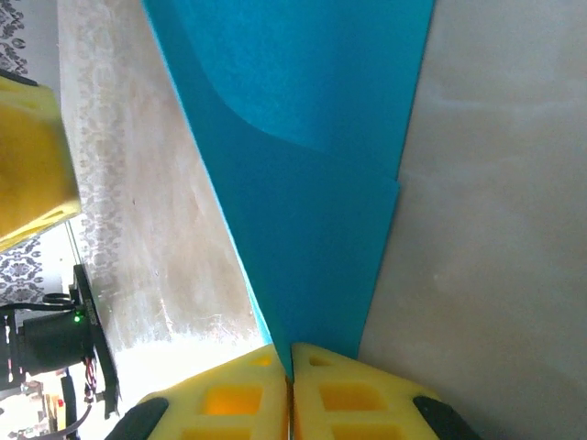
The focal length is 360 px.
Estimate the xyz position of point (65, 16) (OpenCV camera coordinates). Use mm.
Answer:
(-255, -232, 398)

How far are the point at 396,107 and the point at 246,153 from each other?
0.031m

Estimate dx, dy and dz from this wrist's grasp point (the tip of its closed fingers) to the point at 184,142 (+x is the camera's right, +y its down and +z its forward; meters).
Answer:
(-0.049, -0.071, 0.066)

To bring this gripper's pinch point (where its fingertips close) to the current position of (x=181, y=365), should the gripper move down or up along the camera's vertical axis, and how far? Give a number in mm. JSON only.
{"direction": "down", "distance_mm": 39}

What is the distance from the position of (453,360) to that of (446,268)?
0.68 inches

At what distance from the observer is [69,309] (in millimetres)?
409

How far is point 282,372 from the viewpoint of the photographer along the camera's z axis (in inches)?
2.90

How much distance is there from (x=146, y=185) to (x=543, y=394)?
20.6cm

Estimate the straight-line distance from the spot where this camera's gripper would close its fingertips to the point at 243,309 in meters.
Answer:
0.041

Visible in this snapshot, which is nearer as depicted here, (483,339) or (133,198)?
(483,339)

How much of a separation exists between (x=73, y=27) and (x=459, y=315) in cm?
44.7

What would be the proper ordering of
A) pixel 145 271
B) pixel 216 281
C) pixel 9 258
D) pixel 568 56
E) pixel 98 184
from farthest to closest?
pixel 9 258
pixel 98 184
pixel 145 271
pixel 216 281
pixel 568 56

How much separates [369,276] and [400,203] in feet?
0.057

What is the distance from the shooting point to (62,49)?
1.436ft

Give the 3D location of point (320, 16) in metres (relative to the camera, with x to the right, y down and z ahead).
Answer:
(0.005, -0.042, 0.072)

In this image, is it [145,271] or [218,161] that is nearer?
[218,161]

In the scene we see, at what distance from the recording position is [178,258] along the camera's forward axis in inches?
7.00

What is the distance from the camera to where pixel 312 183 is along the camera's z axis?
0.253 ft

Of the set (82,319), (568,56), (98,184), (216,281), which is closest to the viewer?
(568,56)

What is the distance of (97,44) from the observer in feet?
0.942

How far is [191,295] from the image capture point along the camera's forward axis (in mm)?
169

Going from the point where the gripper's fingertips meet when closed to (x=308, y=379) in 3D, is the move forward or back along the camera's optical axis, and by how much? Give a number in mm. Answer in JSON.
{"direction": "back", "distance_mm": 23}

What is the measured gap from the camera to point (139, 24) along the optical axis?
195 mm

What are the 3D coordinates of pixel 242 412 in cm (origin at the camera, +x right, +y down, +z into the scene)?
(-1.0, 3.7, 7.0)

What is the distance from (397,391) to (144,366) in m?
0.234

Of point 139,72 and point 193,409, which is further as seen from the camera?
point 139,72

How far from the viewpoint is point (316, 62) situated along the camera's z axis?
7.4 cm
